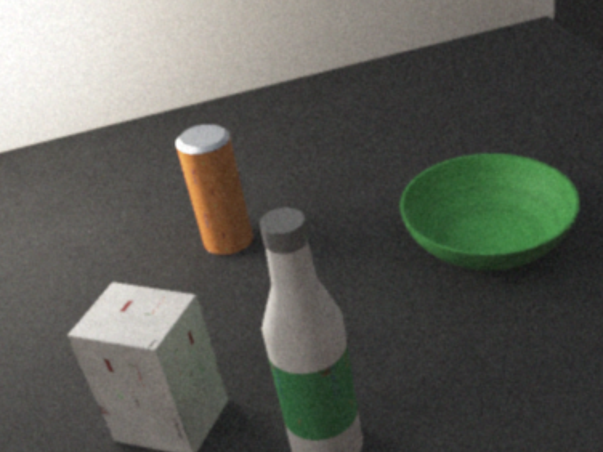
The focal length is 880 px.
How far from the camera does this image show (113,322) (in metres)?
0.710

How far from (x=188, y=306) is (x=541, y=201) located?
427 mm

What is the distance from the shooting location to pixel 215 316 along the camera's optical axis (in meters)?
0.895

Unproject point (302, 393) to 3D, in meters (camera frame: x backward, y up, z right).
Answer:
(-0.658, -0.125, 0.000)

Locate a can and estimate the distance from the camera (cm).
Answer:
[215, 189], 92.5 cm

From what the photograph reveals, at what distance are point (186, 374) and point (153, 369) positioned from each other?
3.8 cm

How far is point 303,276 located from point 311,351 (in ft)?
0.192

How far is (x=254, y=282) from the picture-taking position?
93.1 centimetres

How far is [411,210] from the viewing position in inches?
36.81

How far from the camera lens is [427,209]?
3.138 feet

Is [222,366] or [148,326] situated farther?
[222,366]

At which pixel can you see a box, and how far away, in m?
(151, 367), 0.692 m

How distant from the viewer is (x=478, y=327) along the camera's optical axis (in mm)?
823

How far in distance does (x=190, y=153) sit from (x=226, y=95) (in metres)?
0.403

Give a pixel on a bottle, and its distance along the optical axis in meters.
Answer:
[308,351], 0.633 meters

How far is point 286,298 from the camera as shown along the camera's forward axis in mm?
623

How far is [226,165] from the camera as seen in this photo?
3.015ft

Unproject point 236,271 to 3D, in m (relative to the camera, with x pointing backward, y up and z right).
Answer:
(-0.951, -0.049, -0.068)
